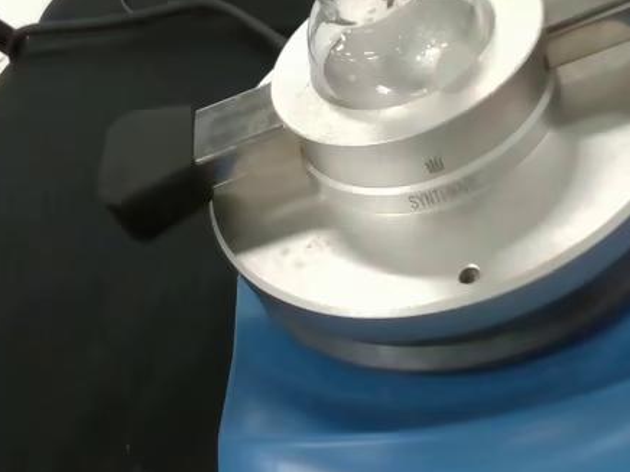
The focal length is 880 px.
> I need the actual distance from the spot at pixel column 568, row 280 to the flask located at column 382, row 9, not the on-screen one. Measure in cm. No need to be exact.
A straight line from the spot at pixel column 568, row 280 to the flask located at column 382, row 9 would be 8 centimeters long.
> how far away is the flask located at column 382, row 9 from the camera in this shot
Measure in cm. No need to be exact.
The flask located at column 382, row 9 lies at roughly 23 centimeters from the camera.
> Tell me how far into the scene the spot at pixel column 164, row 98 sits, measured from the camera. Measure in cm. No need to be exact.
The estimated depth of the spot at pixel column 164, row 98 from the camera is 50 centimeters.
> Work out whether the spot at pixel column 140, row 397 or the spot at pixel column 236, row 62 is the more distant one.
Depth comparison of the spot at pixel column 140, row 397 and the spot at pixel column 236, row 62: the farther is the spot at pixel column 236, row 62.
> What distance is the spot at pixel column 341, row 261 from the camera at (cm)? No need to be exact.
The camera is separated from the spot at pixel column 341, row 261 by 25 centimeters.
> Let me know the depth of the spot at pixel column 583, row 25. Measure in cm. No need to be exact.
The camera is separated from the spot at pixel column 583, row 25 by 24 centimeters.
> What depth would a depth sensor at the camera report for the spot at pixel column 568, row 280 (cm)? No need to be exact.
The camera's distance to the spot at pixel column 568, row 280 comes out to 22 centimeters.
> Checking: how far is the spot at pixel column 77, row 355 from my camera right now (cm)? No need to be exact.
The spot at pixel column 77, row 355 appears at a camera distance of 39 centimeters.
